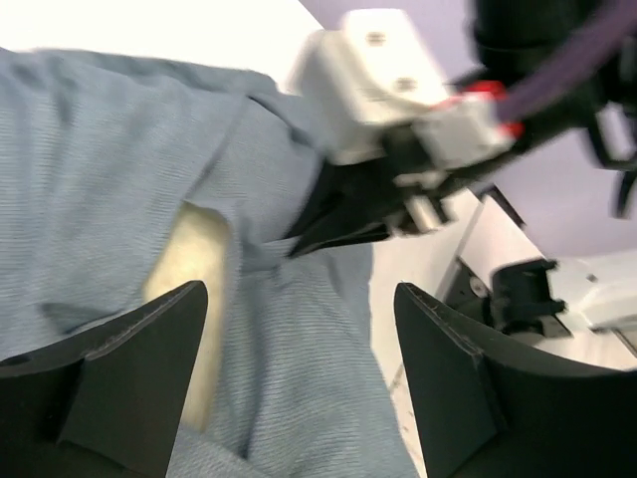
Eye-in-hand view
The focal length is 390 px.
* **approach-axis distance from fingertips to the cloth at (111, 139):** 5.6 inches
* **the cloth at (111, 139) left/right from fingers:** left 5.4 inches
